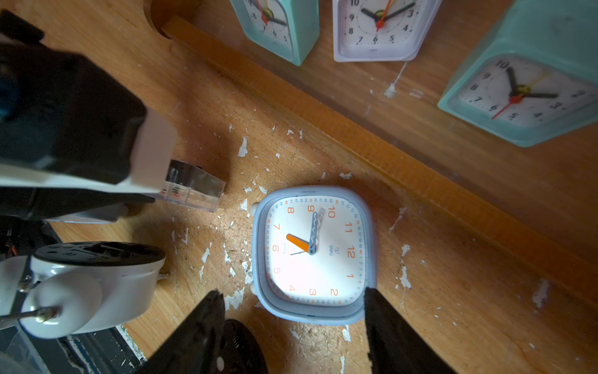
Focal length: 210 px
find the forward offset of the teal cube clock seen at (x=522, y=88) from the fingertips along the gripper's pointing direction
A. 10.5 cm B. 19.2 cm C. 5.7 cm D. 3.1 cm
C. 5.7 cm
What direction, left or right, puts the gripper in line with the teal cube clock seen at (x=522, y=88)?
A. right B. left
A. right
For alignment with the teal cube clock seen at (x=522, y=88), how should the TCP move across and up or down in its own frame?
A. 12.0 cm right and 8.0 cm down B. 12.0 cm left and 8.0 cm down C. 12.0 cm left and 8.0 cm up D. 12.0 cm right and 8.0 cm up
D. 12.0 cm right and 8.0 cm up
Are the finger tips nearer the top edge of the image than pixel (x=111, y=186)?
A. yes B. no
B. no
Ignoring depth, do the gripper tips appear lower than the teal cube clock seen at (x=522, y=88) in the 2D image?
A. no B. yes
B. yes
